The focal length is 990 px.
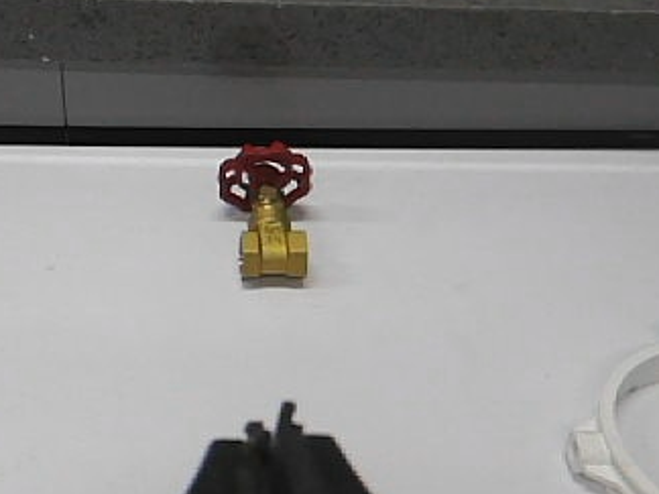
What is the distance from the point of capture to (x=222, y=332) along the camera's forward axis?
1.598 ft

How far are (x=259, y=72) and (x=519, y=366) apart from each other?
0.774ft

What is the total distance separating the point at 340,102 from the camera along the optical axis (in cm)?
61.9

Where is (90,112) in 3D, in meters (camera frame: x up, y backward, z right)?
(0.082, -0.602, -0.145)

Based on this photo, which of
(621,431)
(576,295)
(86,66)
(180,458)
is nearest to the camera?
(180,458)

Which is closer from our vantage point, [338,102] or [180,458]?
[180,458]

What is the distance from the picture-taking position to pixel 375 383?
47.0 centimetres

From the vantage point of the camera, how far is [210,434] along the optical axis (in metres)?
0.435

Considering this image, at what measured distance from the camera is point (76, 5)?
0.545 m

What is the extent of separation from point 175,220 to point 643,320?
0.838ft

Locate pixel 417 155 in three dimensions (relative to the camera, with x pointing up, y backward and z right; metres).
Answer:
(0.058, -0.636, 0.056)

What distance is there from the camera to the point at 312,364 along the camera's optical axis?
1.560 feet

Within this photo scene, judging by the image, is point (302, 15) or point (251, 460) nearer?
point (251, 460)

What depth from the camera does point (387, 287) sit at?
529mm

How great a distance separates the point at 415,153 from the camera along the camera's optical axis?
25.13 inches

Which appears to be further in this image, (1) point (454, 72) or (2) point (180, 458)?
(1) point (454, 72)

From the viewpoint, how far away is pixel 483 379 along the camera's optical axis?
1.576 feet

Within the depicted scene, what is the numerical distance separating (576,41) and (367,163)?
141mm

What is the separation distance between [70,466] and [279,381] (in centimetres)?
10.5

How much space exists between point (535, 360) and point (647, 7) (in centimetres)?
23.9

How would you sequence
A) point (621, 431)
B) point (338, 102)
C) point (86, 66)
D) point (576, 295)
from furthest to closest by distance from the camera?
point (338, 102) → point (86, 66) → point (576, 295) → point (621, 431)

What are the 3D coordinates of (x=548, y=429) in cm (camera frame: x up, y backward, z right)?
(-8.3, -45.8, 9.9)

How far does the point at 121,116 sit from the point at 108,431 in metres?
0.242
